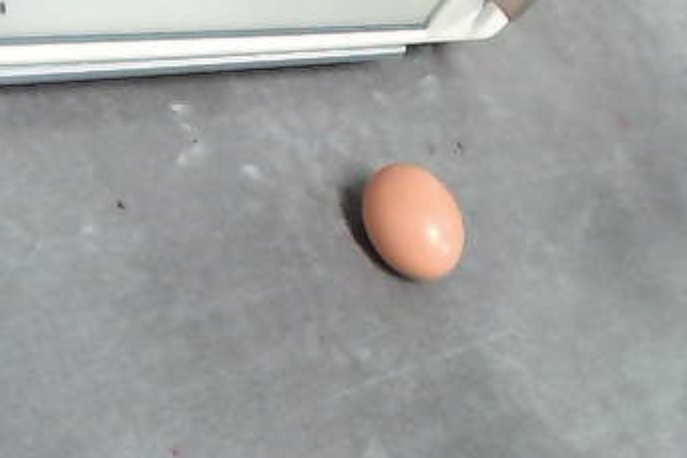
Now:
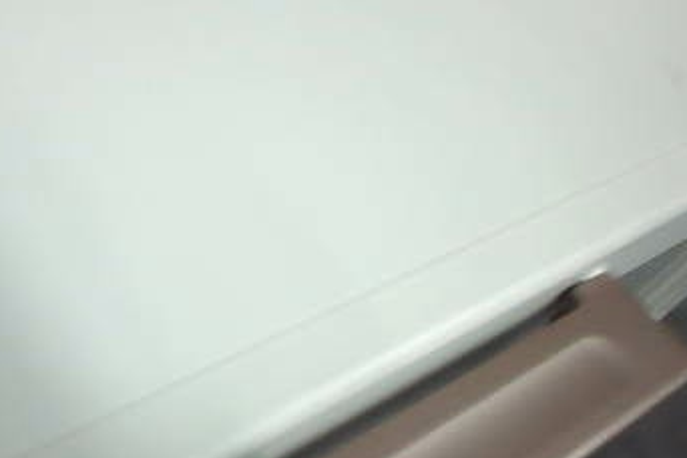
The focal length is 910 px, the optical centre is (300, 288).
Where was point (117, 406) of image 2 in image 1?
out of view
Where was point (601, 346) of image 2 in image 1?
out of view
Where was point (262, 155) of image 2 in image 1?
out of view
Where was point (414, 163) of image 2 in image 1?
out of view
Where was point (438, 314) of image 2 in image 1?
out of view
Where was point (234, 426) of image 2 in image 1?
out of view
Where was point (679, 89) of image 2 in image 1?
out of view
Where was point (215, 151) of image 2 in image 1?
out of view
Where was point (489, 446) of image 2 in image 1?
out of view
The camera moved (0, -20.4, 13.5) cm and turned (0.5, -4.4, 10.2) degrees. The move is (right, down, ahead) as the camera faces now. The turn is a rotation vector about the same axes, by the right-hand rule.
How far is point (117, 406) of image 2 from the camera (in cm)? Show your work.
In image 1: out of view, so can't triangulate
Estimated depth ≈ 12.2 cm
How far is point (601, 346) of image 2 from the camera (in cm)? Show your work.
In image 1: out of view, so can't triangulate
Estimated depth ≈ 17.3 cm
